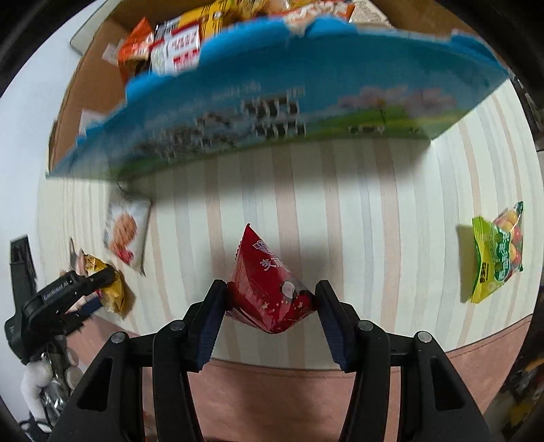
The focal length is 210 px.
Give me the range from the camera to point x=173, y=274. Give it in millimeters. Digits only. 193
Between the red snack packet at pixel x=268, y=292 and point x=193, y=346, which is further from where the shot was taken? red snack packet at pixel x=268, y=292
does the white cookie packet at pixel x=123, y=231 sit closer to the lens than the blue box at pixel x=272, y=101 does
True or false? False
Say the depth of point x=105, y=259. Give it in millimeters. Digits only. 229
